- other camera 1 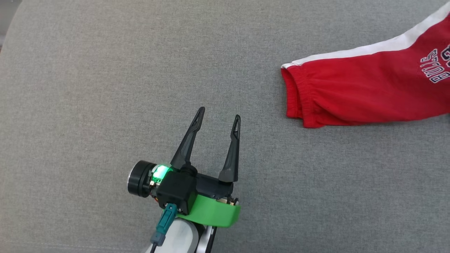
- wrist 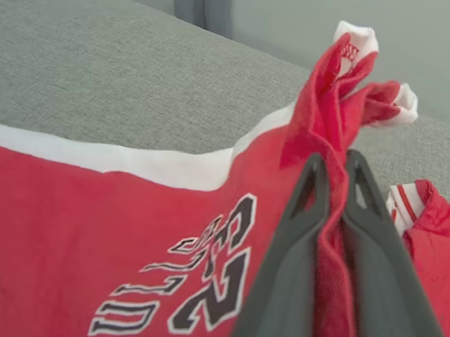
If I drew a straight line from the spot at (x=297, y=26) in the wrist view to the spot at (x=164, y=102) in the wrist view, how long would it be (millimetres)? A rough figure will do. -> 412 mm
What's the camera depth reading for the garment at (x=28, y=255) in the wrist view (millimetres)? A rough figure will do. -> 218 mm
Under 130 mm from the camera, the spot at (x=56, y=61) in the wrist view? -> No
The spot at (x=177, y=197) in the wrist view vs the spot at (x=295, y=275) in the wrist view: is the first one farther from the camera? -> Yes
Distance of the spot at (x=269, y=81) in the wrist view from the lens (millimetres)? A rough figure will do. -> 312 mm
